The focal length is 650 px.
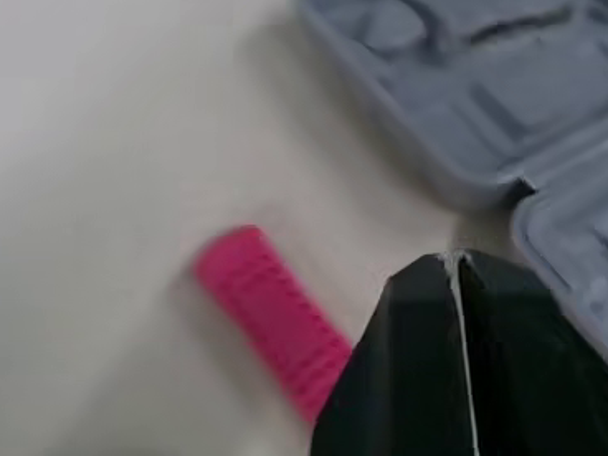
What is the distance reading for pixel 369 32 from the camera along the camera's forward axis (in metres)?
0.253

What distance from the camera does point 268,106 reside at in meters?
0.243

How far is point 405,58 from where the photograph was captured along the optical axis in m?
0.244

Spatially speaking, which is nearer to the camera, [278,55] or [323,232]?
[323,232]

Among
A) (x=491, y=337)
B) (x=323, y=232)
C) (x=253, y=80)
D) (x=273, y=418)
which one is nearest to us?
(x=491, y=337)

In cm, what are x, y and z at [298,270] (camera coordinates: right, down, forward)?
(-0.1, 1.3, 19.6)

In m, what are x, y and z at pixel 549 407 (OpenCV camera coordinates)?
(0.023, 0.017, 0.061)

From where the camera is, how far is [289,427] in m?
0.166

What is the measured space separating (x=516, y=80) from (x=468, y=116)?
2.7 cm

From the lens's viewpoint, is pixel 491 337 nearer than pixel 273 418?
Yes

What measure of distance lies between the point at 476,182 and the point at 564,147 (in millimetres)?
34

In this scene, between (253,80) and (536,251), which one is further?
(253,80)

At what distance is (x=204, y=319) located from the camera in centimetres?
18.9

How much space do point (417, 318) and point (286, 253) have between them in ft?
0.416

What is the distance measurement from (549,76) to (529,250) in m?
0.082

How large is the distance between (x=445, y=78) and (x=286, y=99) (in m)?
0.059

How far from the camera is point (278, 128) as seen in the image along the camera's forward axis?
23.6 centimetres

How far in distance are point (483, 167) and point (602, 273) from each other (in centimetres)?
5.1

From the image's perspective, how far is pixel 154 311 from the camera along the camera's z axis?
192 mm

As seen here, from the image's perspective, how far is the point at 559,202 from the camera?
19.2 centimetres

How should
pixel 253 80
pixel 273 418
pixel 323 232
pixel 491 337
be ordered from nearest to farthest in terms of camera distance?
1. pixel 491 337
2. pixel 273 418
3. pixel 323 232
4. pixel 253 80

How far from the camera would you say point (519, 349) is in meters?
0.067

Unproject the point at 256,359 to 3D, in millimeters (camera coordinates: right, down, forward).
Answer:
(-12, 35, 179)
